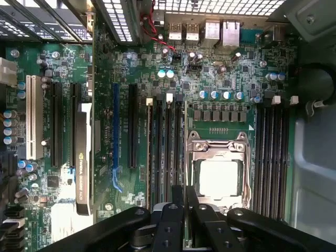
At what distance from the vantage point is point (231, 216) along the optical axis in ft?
0.324

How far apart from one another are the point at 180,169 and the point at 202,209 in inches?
4.82

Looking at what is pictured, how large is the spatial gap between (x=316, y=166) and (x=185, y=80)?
16.4 centimetres

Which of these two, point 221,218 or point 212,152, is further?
point 212,152

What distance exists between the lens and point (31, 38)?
8.24 inches

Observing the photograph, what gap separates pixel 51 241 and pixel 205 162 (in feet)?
0.632

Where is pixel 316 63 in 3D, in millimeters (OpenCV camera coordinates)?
(148, -65, 203)

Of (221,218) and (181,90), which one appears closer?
(221,218)

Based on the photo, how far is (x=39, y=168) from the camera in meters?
0.224

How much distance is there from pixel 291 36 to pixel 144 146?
20.8 cm

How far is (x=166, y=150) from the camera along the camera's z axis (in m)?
0.228

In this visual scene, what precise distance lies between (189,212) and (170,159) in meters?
0.115

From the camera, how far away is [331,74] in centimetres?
18.5

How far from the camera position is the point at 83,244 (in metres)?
0.075

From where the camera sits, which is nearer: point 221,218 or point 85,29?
point 221,218

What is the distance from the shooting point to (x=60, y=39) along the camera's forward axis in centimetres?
21.4

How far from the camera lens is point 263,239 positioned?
3.47 inches

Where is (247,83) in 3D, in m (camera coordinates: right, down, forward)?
(0.091, -0.051, 0.233)

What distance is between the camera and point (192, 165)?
22.9 cm

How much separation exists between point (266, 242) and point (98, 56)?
0.529 ft

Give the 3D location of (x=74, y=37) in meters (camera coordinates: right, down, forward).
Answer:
(-0.095, -0.093, 0.209)
